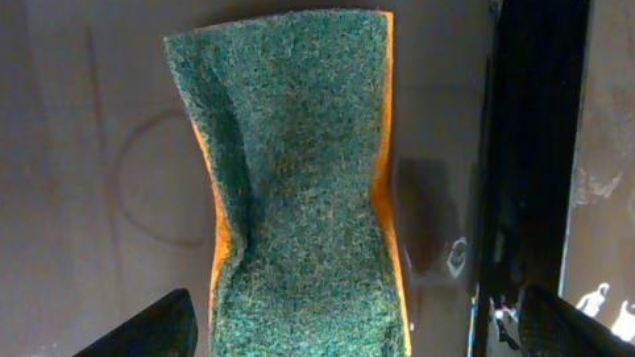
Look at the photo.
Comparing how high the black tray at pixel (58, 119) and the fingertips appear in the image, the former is higher.
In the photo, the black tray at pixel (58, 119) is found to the left of the gripper.
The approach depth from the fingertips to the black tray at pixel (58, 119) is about 0.044 metres.
